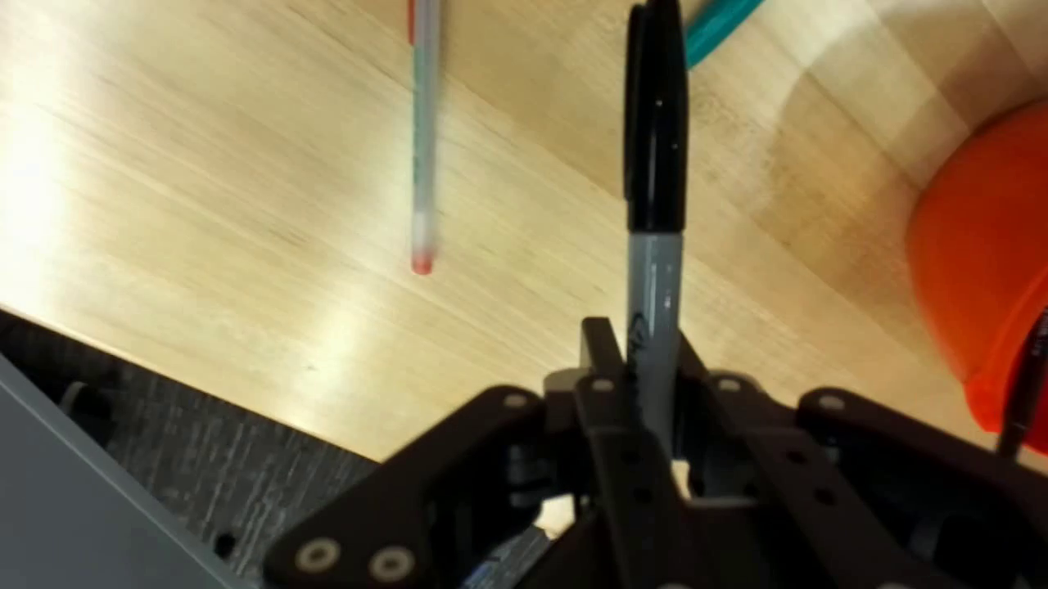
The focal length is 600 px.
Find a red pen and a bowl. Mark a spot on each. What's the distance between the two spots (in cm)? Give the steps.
Red pen: pixel (424, 155), depth: about 22.0 cm
Bowl: pixel (974, 236), depth: about 21.0 cm
Offset in the image plane: about 19.6 cm
Depth offset = 22.0 - 21.0 = 1.0 cm
Distance = sqrt(offset in the image plane^2 + depth offset^2) = sqrt(19.6^2 + 1.0^2) = 19.6 cm
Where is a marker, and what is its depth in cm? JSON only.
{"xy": [657, 139], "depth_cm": 13.1}
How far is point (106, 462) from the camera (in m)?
1.584
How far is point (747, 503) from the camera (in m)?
0.096
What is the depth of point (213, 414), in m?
1.604
